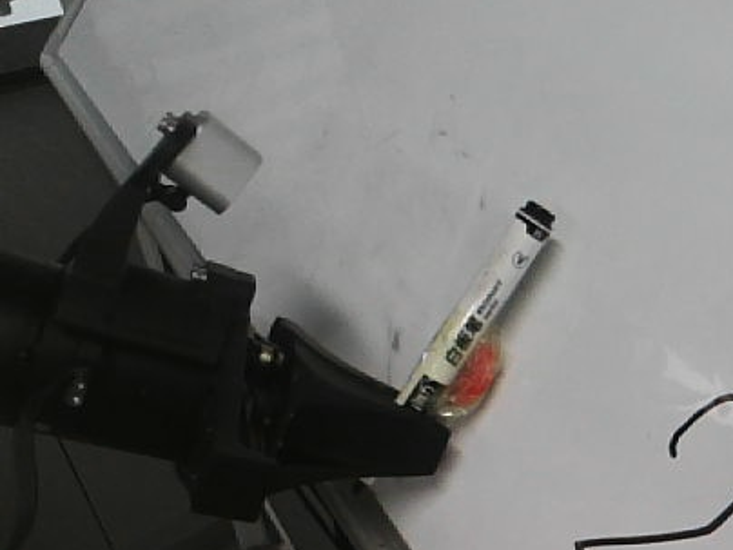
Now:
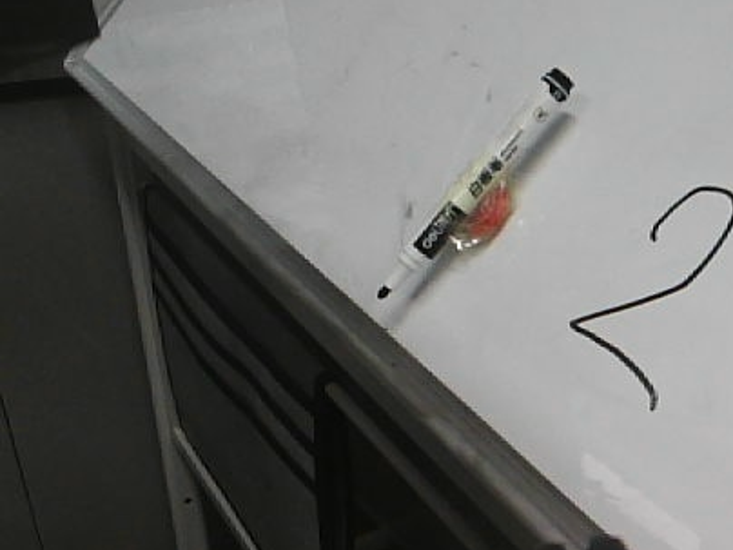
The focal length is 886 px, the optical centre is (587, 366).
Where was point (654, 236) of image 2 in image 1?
[673, 450]
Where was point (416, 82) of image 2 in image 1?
[400, 165]
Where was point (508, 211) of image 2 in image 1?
[497, 372]
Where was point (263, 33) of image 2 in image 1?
[236, 62]
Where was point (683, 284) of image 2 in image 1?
[709, 526]
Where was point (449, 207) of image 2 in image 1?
[426, 380]
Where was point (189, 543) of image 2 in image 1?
hidden
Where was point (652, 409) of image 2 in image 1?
out of view
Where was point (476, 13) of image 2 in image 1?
[465, 80]
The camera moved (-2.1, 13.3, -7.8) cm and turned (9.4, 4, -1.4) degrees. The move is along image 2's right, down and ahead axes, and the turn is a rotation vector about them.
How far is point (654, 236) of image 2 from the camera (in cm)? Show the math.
Same point in image 1: (673, 450)
Lens distortion: small
Corrected for the turn = (673, 450) rotated by (-9.4, -4, 1.4) degrees = (608, 601)
Parallax in y = 601 - 236 = 365 px
Pixels from centre = 601 - 366 = 235 px
Depth = (focal length · move down - pixels from centre · move ahead) / parallax = (886 · 13.3 - 235 · (-7.8)) / 365 = (11783.8 - (-1833)) / 365 = 13616.8 / 365 = 37.3 cm
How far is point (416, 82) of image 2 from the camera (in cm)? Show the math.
Same point in image 1: (400, 165)
Lens distortion: small
Corrected for the turn = (400, 165) rotated by (-9.4, -4, 1.4) degrees = (343, 306)
Parallax in y = 306 - 82 = 224 px
Pixels from centre = 306 - 366 = -60 px
Depth = (focal length · move down - pixels from centre · move ahead) / parallax = (886 · 13.3 - (-60) · (-7.8)) / 224 = (11783.8 - 468) / 224 = 11315.8 / 224 = 50.5 cm
